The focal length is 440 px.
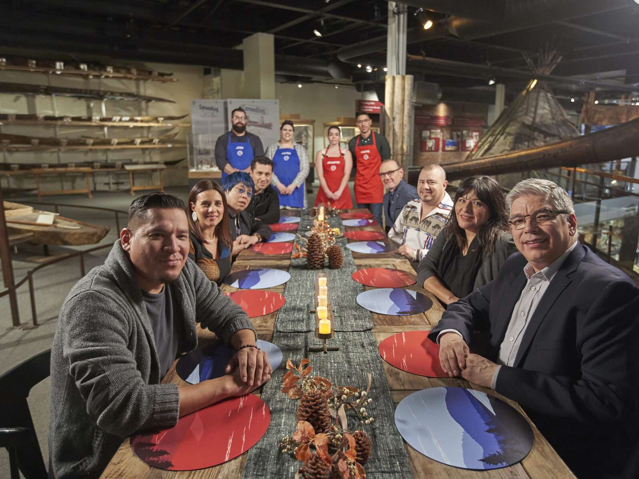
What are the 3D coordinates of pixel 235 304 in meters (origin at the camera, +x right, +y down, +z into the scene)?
(-0.34, 0.27, 1.81)

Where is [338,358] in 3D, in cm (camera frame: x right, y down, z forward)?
(7, 42, 157)

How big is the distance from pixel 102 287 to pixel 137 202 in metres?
0.33

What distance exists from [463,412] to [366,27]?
985 cm

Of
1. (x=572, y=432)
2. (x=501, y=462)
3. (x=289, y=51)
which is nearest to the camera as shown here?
(x=501, y=462)

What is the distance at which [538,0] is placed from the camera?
16.0 ft

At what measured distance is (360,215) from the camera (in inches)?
181

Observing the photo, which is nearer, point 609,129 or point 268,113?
point 609,129

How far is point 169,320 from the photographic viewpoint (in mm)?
1631

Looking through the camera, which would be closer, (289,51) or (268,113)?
(268,113)

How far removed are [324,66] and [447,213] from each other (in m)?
9.86

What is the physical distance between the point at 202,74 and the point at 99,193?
4560 millimetres

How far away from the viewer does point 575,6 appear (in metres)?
4.55

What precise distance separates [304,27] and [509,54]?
540 cm

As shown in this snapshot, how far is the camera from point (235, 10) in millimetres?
9000

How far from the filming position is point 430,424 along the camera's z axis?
119 cm

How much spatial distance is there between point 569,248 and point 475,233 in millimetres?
855

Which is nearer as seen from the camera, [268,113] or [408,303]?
[408,303]

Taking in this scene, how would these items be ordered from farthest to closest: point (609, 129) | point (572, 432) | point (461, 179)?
point (461, 179)
point (609, 129)
point (572, 432)

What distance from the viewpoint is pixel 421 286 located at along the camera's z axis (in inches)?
91.8

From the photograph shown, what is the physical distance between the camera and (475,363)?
4.73ft

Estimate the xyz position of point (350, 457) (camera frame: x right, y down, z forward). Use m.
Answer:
(0.07, 0.46, 0.93)

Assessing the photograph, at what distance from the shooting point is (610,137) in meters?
3.79
